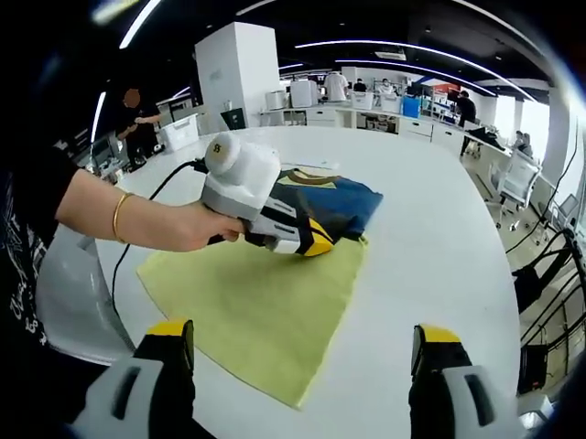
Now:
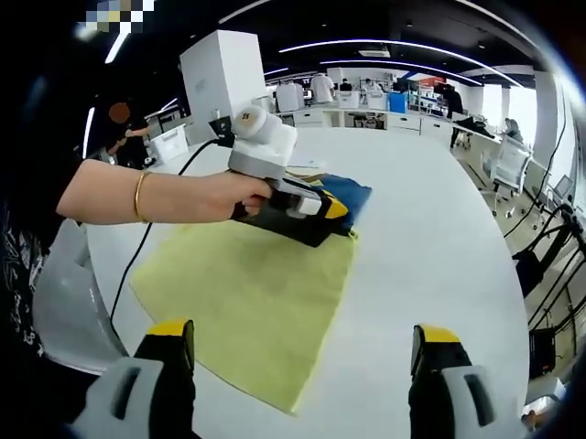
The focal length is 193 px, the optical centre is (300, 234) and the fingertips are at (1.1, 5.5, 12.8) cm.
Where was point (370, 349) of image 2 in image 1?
[374, 351]
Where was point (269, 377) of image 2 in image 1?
[276, 373]
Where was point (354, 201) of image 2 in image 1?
[365, 208]
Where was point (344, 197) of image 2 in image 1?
[355, 202]
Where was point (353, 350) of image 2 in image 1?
[358, 351]
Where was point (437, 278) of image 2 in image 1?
[439, 288]
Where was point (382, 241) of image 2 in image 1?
[390, 249]
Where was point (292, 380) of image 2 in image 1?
[299, 377]
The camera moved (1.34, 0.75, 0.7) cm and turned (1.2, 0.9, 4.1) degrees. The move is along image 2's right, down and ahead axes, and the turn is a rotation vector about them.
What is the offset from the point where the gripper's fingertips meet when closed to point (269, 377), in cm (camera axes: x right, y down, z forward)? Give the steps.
Same point in image 1: (276, 373)
Lens distortion: too large to triangulate
Depth ≈ 14.4 cm
Right of the camera ≈ -2.9 cm
Down from the camera ≈ 13.4 cm
Offset = (right, down, depth) − fingertips = (-2.9, 13.4, 14.4) − (1.1, 5.5, 12.8) = (-4.0, 7.9, 1.6) cm
Between the fingers? no
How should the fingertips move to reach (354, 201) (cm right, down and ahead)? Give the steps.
Same point in image 1: (365, 208)
Lens distortion: small
Without the rotation = (365, 208) rotated by (-1.2, -0.9, -4.1) degrees = (360, 208)
Shift in y = 208 − 201 = 7 px, too small to triangulate
Depth ≈ 33.1 cm
Right of the camera ≈ 9.7 cm
Down from the camera ≈ -5.9 cm
Offset = (right, down, depth) − fingertips = (9.7, -5.9, 33.1) − (1.1, 5.5, 12.8) = (8.6, -11.4, 20.3) cm
Between the fingers? no
